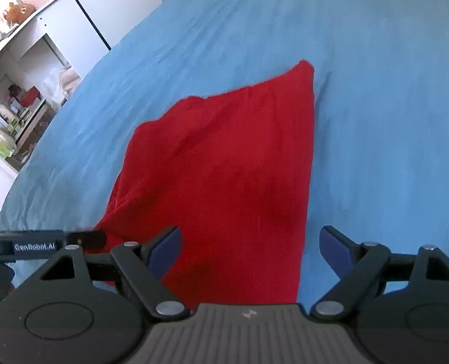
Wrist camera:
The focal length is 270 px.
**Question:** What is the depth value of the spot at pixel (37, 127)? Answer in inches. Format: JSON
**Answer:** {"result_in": 38.2}

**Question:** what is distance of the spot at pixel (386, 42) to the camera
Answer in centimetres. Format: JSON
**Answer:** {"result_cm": 36.0}

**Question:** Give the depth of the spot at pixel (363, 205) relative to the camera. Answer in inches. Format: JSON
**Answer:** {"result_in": 9.0}

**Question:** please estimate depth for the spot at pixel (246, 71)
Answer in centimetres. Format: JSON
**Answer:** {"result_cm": 44.6}

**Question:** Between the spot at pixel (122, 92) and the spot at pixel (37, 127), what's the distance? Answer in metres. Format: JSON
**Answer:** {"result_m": 0.697}

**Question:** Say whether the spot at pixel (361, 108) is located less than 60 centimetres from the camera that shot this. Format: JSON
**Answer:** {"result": true}

